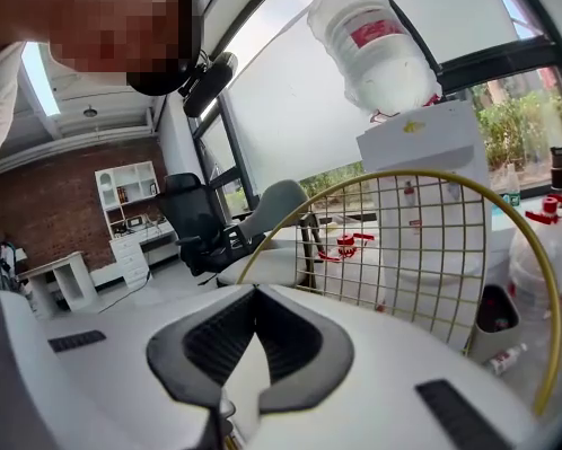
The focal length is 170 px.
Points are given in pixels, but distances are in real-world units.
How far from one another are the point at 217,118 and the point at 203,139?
51.1cm

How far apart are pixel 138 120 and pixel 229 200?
8.541 ft

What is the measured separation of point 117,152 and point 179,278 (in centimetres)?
252.4

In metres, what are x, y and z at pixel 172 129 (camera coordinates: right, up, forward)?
(-1.613, 1.421, 1.966)

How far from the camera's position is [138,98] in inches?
65.66

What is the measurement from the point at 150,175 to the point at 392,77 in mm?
3299

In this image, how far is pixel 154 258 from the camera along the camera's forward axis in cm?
254.3

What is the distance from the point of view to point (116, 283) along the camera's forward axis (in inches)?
80.44

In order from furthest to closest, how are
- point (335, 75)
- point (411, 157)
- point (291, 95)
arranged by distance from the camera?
point (291, 95) → point (335, 75) → point (411, 157)

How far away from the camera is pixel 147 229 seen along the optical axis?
6.670ft

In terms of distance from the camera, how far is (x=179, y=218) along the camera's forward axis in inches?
45.63

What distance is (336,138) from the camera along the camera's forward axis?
1042mm

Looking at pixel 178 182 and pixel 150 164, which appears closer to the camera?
pixel 178 182

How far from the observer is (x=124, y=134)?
1.91 metres

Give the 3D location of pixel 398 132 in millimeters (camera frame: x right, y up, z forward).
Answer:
(270, 194, 313)

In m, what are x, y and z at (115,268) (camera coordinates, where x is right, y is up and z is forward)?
(-2.689, -0.842, 2.043)

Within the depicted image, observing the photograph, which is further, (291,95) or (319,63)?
(291,95)

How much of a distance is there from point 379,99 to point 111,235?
3.30 meters

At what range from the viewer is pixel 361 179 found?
330 mm

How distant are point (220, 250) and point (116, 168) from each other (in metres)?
2.57

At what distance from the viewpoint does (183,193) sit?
124.8 centimetres

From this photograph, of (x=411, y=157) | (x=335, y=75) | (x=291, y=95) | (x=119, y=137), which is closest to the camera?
(x=411, y=157)

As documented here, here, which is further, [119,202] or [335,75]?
[119,202]
